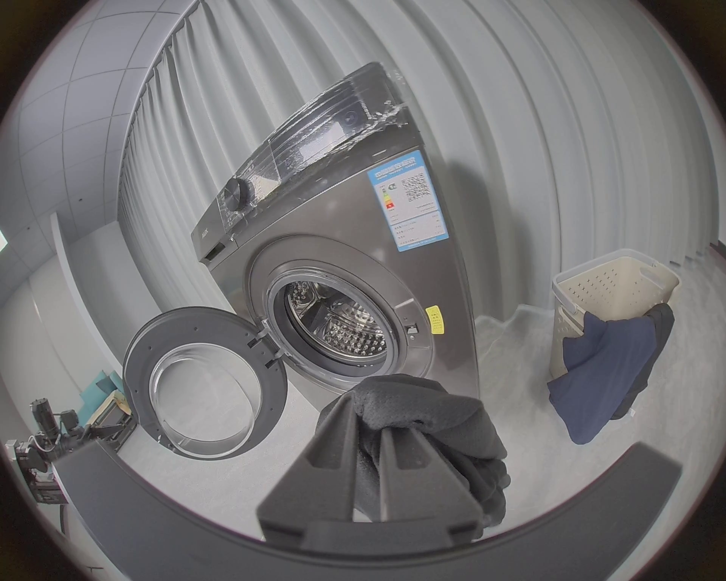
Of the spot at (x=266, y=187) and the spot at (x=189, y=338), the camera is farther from the spot at (x=189, y=338).
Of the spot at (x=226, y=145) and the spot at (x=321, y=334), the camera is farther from the spot at (x=226, y=145).
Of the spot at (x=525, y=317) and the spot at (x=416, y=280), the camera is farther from the spot at (x=525, y=317).
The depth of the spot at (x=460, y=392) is 36 centimetres.
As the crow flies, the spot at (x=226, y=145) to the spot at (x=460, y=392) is 140 centimetres.
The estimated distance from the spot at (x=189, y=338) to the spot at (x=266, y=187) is 39 centimetres.
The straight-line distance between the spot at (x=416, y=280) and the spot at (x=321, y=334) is 42 centimetres.
